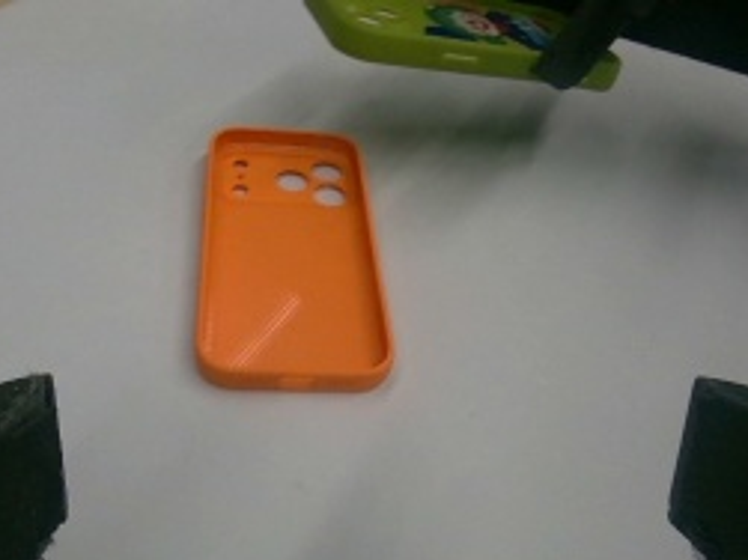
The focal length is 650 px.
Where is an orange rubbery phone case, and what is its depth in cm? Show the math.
Location: (293, 314)
Edges: (204, 259), (376, 259)
Size in the image = 376 − 204 = 172 px
Physical size ≈ 7.6 cm
Depth = focal length × physical size / size in the image = 650 × 7.6 / 172 = 28.7 cm
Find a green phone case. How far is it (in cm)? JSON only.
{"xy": [475, 37], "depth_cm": 29.6}
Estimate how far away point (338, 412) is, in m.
0.238
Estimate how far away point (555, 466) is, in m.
0.235
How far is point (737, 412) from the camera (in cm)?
7.8
